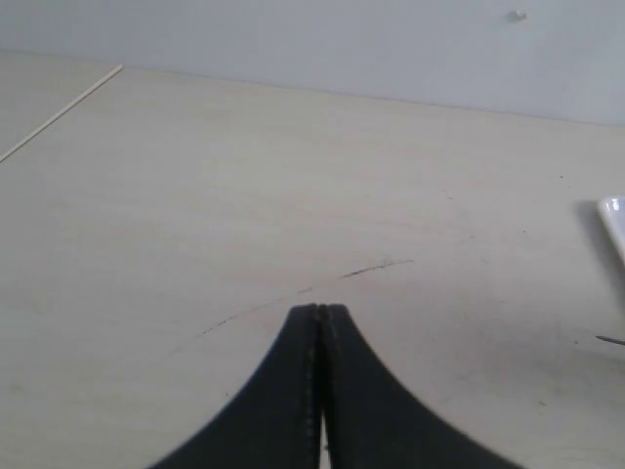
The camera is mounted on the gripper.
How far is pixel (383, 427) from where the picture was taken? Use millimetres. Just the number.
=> 67
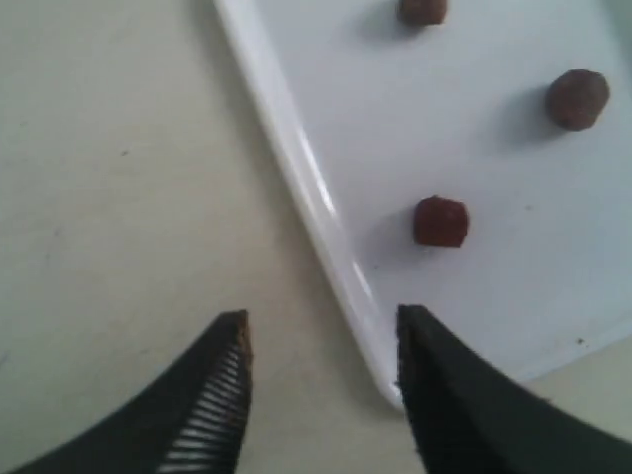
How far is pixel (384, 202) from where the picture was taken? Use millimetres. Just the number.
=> 249
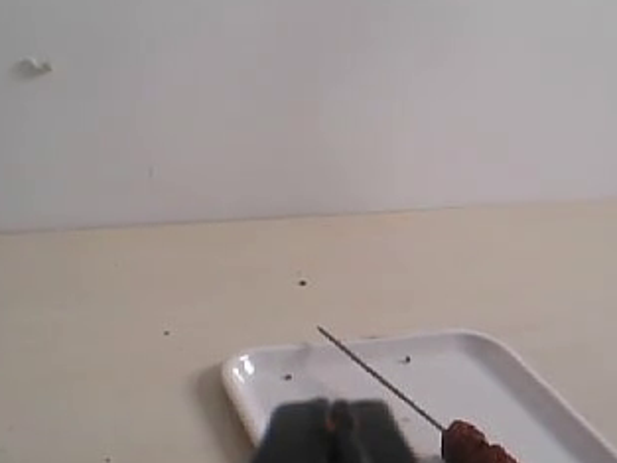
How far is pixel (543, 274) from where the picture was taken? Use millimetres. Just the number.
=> 756
